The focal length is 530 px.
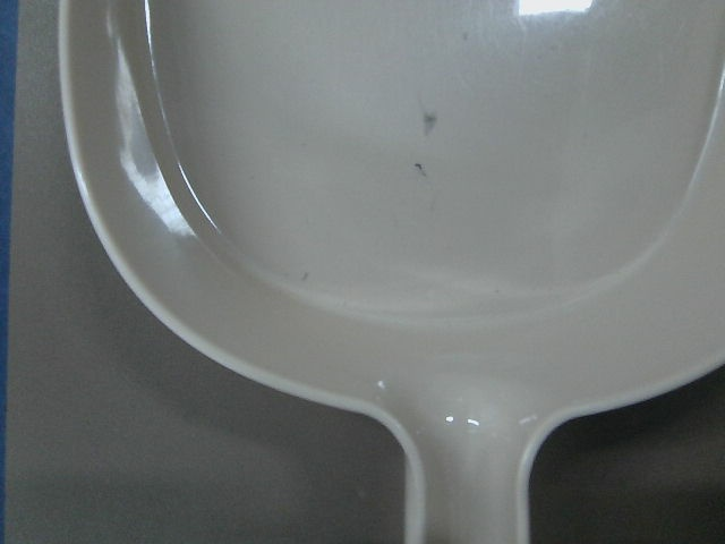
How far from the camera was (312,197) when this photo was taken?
0.610 feet

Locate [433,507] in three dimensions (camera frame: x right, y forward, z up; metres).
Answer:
(0.018, 0.135, -0.059)

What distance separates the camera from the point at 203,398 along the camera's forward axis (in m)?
0.189

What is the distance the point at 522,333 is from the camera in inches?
6.99

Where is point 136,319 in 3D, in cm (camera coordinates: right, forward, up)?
(-8.0, 18.7, -1.6)

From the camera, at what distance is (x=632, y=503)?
0.197 meters

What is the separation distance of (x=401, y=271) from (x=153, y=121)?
3.97 inches

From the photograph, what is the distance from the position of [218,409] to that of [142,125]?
0.103 metres

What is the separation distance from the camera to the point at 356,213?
0.187m

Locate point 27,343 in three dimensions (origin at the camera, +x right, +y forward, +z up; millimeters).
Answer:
(-119, 186, -24)

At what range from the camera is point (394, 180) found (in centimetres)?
18.7

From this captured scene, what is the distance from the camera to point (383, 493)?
0.634 ft

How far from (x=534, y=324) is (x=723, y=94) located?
108 millimetres

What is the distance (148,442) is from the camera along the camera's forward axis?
189 mm

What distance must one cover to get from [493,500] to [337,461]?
0.070 meters

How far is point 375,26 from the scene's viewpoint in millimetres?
184

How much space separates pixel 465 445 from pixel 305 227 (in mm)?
91

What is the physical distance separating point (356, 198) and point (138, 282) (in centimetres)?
7.7
